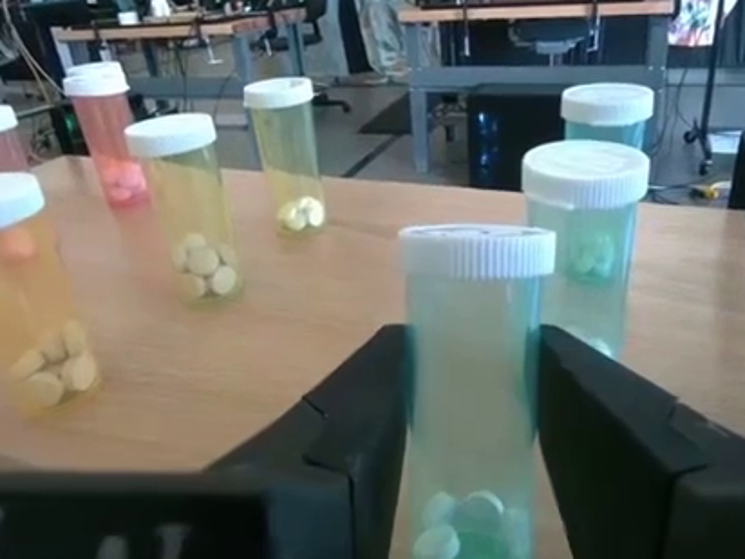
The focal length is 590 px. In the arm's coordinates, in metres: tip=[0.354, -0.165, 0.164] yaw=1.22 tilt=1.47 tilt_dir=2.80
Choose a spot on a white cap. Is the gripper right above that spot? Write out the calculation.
White cap: pixel (476, 254)
Going straight down, the gripper lands at: (470, 347)
Offset right in the image ≈ 0.002 m
Offset up in the image ≈ -0.008 m, ignoring height (the point only appears above the landing spot because of the viewpoint)
Image right, in the arm's axes = (cos(yaw), sin(yaw)) = (cos(1.22), sin(1.22)) = (0.344, 0.939)
Image up, in the arm's axes = (-sin(yaw), cos(yaw)) = (-0.939, 0.344)
Move = offset right * image right + offset up * image up = 0.002 * (0.344, 0.939) + (-0.008) * (-0.939, 0.344) = (0.008, -0.001) m
New position = tip + move = (0.354, -0.165) + (0.008, -0.001) = (0.362, -0.166) m
Length of the move = sqrt(0.008^2 + (-0.001)^2) = 0.008 m
Lined up (within 0.02 m)? 0.008 < 0.02, so yes
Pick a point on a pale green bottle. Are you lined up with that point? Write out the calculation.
Pale green bottle: pixel (474, 380)
Going straight down, the gripper lands at: (470, 347)
Offset right in the image ≈ -0.001 m
Offset up in the image ≈ -0.012 m
Image right, in the arm's axes = (cos(yaw), sin(yaw)) = (cos(1.22), sin(1.22)) = (0.344, 0.939)
Image up, in the arm's axes = (-sin(yaw), cos(yaw)) = (-0.939, 0.344)
Move = offset right * image right + offset up * image up = -0.001 * (0.344, 0.939) + (-0.012) * (-0.939, 0.344) = (0.011, -0.005) m
New position = tip + move = (0.354, -0.165) + (0.011, -0.005) = (0.365, -0.170) m
Length of the move = sqrt(0.011^2 + (-0.005)^2) = 0.012 m
Lined up (within 0.02 m)? 0.012 < 0.02, so yes
